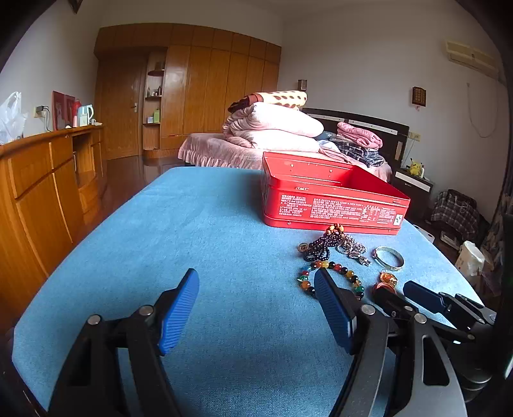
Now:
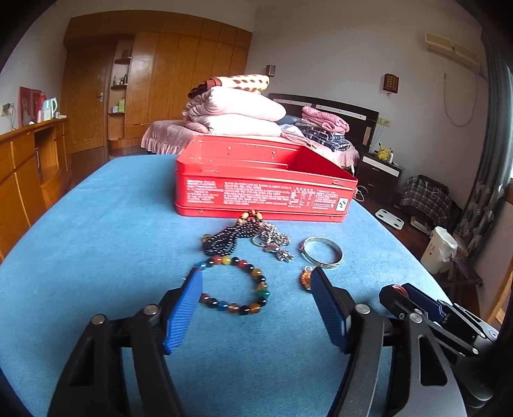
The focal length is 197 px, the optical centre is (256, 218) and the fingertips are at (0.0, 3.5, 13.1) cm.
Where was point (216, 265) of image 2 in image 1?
[317, 268]
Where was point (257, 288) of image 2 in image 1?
[352, 285]
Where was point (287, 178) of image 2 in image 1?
[360, 197]
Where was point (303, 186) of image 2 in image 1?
[372, 204]
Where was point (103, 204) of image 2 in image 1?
[181, 211]
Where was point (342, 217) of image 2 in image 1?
[397, 231]
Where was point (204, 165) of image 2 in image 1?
[298, 182]
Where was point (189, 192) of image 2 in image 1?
[282, 205]
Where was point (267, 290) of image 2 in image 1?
[362, 286]
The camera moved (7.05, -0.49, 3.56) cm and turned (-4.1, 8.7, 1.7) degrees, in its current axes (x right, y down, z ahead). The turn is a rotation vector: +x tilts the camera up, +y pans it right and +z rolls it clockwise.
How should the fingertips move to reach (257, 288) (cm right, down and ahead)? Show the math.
Same point in image 1: (352, 285)
Lens distortion: too large to triangulate
Estimated depth: about 15.6 cm
Right of the camera: about 0.1 cm
Down from the camera: about 5.7 cm
Offset = (right, down, depth) - fingertips = (0.1, 5.7, 15.6) - (0.0, 3.5, 13.1) = (0.1, 2.2, 2.5) cm
Between the fingers? no
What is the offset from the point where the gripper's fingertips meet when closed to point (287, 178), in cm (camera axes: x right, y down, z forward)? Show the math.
Same point in image 1: (360, 197)
Lens distortion: too large to triangulate
Estimated depth: about 22.8 cm
Right of the camera = (x - centre x) * depth / focal length = (287 - 256) * 22.8 / 197 = 3.6 cm
Down from the camera = (y - centre y) * depth / focal length = (178 - 218) * 22.8 / 197 = -4.6 cm
Offset = (right, down, depth) - fingertips = (3.6, -4.6, 22.8) - (0.0, 3.5, 13.1) = (3.6, -8.1, 9.7) cm
Between the fingers? no
